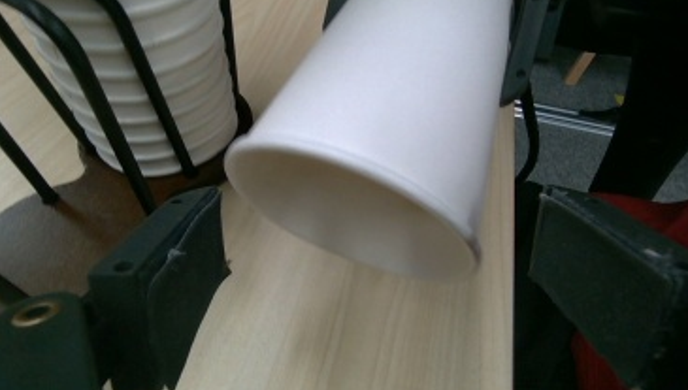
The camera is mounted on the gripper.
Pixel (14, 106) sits 10.9 inches from the camera.
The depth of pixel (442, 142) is 4.2 inches.
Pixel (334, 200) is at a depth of 6.1 inches.
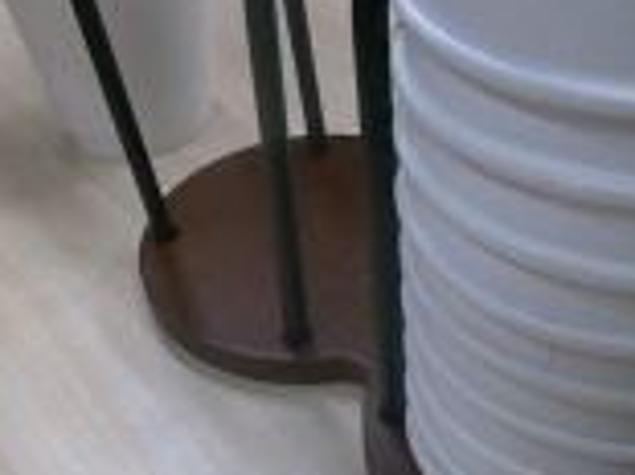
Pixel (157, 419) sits 9.4 inches from the camera.
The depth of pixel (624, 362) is 5.6 inches.
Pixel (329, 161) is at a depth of 12.0 inches.
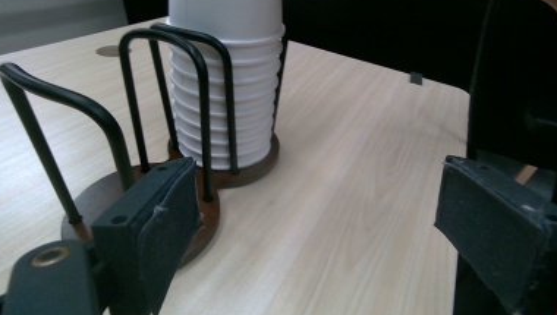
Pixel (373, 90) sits 18.4 inches from the camera.
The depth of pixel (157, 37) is 7.8 inches.
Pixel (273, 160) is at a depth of 11.8 inches.
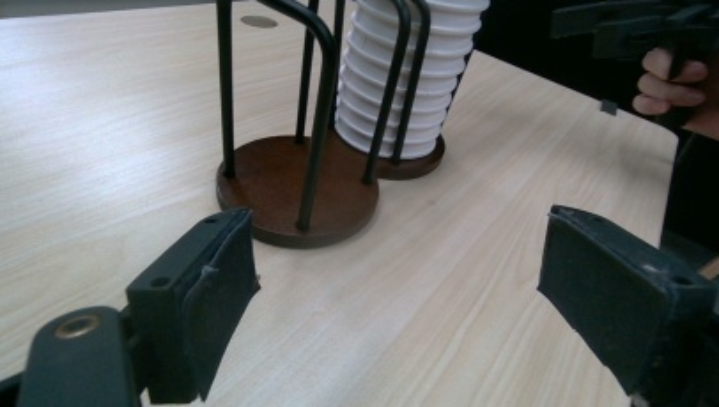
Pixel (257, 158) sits 10.4 inches from the camera.
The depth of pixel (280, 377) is 6.7 inches.
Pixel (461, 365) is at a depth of 7.5 inches.
